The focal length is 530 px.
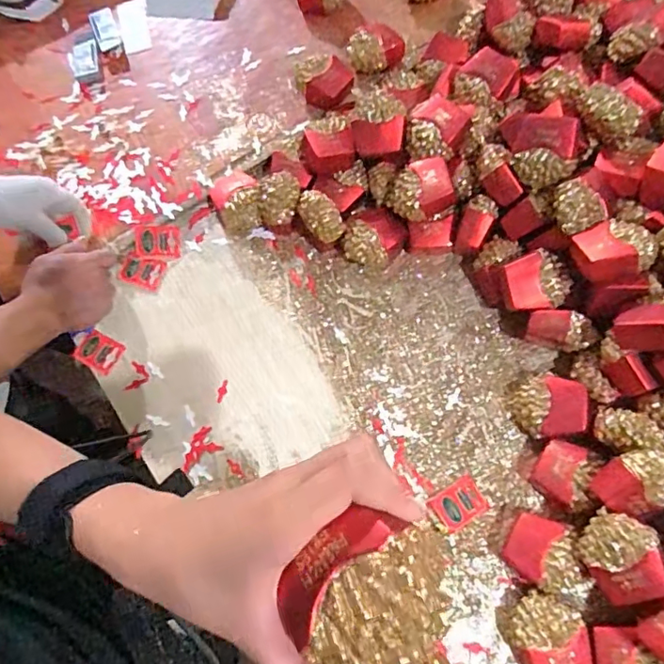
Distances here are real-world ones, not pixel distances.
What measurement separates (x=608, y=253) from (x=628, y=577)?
1.076ft

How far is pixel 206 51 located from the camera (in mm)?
857

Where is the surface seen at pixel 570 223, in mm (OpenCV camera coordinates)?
(273, -125, 609)

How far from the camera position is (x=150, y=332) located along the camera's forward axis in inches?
27.80

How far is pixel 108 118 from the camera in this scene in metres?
0.83

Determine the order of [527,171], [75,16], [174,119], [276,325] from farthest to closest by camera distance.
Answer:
1. [75,16]
2. [174,119]
3. [276,325]
4. [527,171]

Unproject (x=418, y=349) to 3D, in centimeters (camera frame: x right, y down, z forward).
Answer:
(11.2, 2.2, 68.6)

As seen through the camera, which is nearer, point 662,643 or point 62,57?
point 662,643

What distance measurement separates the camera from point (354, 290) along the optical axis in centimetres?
71.7

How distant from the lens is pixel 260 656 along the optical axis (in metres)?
0.24

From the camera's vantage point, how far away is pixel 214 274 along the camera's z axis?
729 mm

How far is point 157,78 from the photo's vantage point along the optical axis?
848 millimetres

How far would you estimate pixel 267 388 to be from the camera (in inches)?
26.68

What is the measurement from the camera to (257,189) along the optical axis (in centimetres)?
71.5

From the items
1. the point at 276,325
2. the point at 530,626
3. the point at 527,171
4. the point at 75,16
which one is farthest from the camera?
the point at 75,16

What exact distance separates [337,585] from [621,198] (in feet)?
1.93

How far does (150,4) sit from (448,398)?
83.6cm

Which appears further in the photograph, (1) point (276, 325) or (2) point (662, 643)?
(1) point (276, 325)

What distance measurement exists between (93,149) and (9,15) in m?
0.36

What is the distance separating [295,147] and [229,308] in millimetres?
242

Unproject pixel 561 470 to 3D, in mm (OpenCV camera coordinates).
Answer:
(258, 156, 597)

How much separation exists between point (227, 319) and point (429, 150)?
343 millimetres

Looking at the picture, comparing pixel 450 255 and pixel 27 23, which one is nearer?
pixel 450 255
